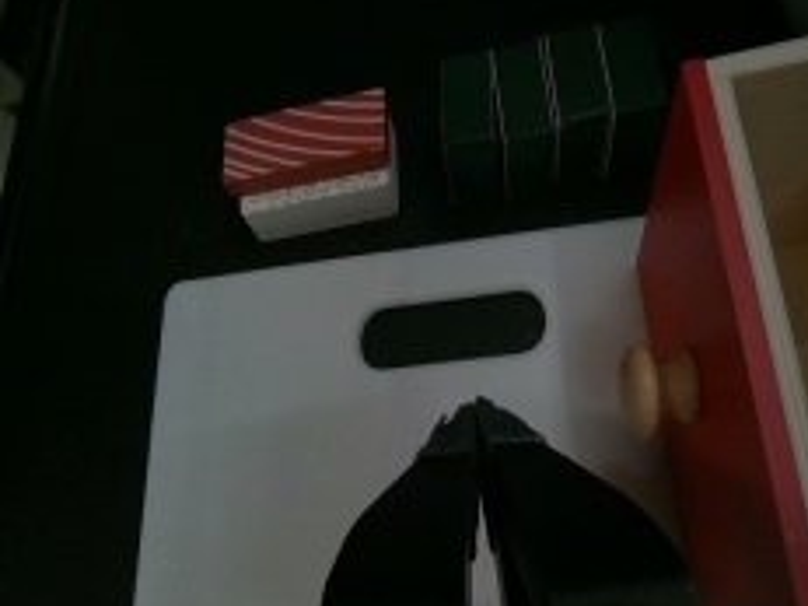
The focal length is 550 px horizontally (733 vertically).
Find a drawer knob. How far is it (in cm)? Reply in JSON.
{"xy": [655, 380], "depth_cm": 18.3}
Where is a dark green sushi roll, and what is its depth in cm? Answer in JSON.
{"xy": [554, 103], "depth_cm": 24.3}
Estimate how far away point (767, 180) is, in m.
0.201
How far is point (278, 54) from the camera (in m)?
0.327
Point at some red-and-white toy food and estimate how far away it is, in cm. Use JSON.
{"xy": [316, 166], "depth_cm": 25.8}
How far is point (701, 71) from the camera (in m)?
0.167
